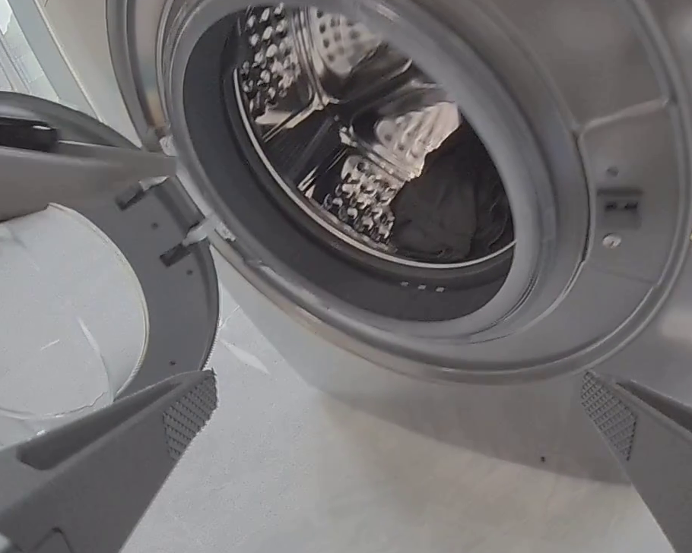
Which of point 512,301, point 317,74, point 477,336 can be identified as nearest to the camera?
point 512,301

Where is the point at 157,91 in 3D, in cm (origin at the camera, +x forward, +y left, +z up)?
(29.8, 16.6, 15.0)

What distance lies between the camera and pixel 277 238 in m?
0.413

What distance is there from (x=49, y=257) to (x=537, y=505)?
2.023 ft

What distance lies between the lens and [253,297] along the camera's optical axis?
0.518 m

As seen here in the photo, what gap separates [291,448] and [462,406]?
14.54 inches

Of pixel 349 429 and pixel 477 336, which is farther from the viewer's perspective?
pixel 349 429

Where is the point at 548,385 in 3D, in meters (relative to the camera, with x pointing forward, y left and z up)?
(0.306, -0.163, -0.097)

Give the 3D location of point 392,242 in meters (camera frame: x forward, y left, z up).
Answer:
(0.434, -0.050, 0.037)

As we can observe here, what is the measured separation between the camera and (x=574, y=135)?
14.6 centimetres

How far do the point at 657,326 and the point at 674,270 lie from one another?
0.050 meters

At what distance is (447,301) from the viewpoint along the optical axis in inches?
13.87

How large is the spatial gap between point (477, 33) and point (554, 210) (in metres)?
0.097

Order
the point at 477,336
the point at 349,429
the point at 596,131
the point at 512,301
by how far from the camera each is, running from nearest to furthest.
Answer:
the point at 596,131
the point at 512,301
the point at 477,336
the point at 349,429

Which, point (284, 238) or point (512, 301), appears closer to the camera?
point (512, 301)

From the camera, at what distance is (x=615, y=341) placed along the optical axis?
22.5 centimetres

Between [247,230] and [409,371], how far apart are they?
224 mm

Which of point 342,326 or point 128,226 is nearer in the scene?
point 128,226

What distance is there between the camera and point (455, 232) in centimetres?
38.3

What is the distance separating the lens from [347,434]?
26.11 inches

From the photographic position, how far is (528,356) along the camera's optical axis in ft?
0.974

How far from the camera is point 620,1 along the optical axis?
3.57 inches

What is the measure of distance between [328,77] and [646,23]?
53.4 centimetres
